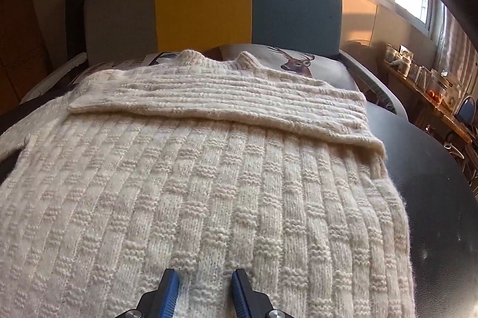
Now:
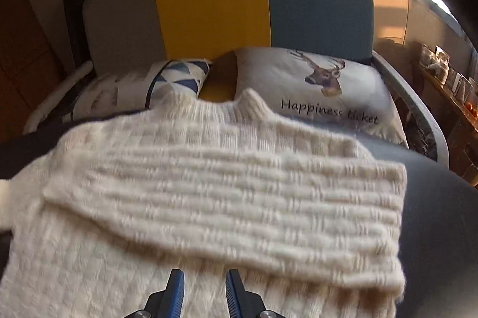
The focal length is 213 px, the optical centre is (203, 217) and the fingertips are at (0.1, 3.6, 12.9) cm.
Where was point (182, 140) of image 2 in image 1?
[198, 74]
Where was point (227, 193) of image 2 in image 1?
[241, 92]
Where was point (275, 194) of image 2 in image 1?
[274, 95]
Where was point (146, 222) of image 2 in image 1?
[182, 103]
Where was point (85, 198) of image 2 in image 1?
[119, 99]
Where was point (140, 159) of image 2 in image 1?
[168, 79]
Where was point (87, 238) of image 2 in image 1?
[119, 123]
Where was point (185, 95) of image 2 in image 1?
[197, 52]
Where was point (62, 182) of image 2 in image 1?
[91, 97]
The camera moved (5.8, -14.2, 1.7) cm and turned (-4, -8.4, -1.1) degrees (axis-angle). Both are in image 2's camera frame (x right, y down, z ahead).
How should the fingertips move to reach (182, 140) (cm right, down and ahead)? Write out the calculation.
In image 1: (198, 74)
Lens distortion: too large to triangulate
Depth by eye ≈ 23.1 cm
Right of the camera ≈ -2.4 cm
Down from the camera ≈ -8.9 cm
From the fingertips = (right, down, depth) - fingertips = (-2.4, -8.9, 23.1) - (0.1, 3.6, 12.9) = (-2.5, -12.5, 10.2) cm
Would the fingertips close on that exact spot? no
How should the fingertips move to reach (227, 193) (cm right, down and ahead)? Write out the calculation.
In image 1: (241, 92)
Lens distortion: too large to triangulate
Depth by eye ≈ 18.2 cm
Right of the camera = (x - centre x) · depth / focal length = (227 - 203) · 18.2 / 213 = 2.1 cm
Down from the camera = (y - centre y) · depth / focal length = (193 - 217) · 18.2 / 213 = -2.1 cm
From the fingertips = (right, down, depth) - fingertips = (2.1, -2.1, 18.2) - (0.1, 3.6, 12.9) = (2.0, -5.7, 5.3) cm
Would the fingertips close on that exact spot? no
